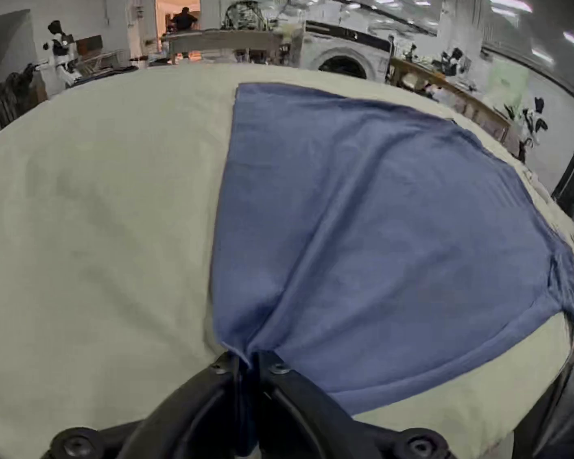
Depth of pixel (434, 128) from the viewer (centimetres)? 40.7
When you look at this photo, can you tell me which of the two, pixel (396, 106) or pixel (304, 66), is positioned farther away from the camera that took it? pixel (304, 66)
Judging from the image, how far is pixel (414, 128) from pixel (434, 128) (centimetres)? 9.0
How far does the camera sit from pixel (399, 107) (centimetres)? 40.6
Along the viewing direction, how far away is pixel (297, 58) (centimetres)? 126.7
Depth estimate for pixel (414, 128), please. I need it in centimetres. 37.2
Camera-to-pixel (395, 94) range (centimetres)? 75.3
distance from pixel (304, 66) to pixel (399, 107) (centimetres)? 118.9
